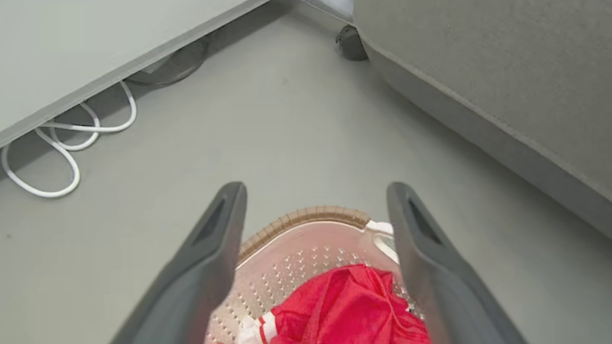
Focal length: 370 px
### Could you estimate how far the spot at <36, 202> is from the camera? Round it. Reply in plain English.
It's about 50 cm away.

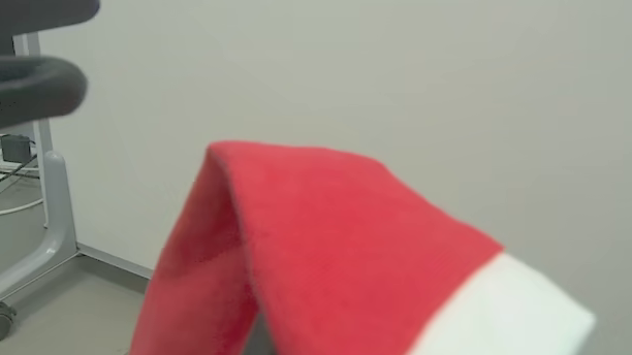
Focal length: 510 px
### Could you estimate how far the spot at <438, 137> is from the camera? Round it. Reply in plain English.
It's about 55 cm away.

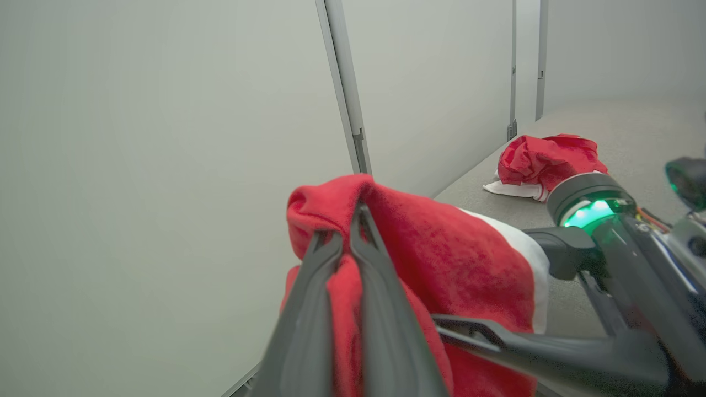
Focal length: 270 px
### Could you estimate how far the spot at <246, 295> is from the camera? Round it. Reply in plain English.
It's about 60 cm away.

